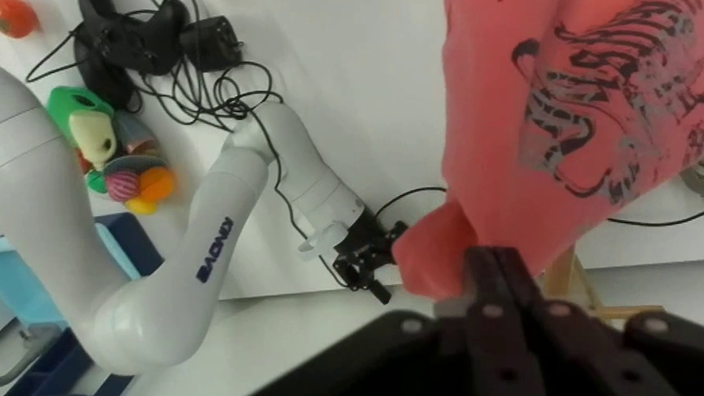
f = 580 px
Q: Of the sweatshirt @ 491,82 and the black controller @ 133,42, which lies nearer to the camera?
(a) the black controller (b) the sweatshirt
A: b
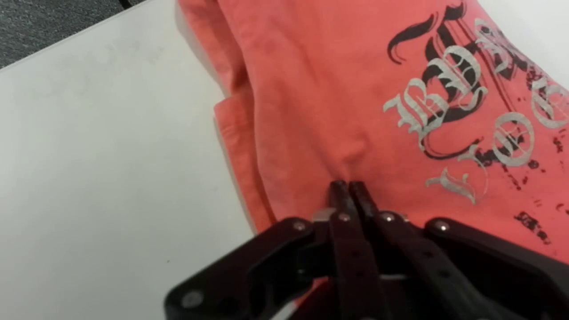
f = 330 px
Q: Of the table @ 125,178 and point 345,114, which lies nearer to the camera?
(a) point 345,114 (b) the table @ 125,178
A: a
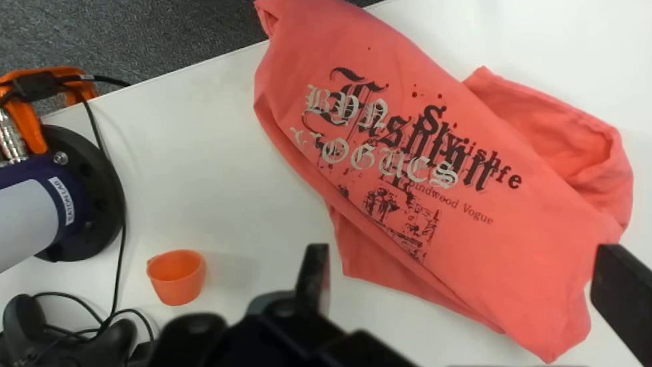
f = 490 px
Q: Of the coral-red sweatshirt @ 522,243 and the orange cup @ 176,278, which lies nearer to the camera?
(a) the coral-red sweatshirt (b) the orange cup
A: a
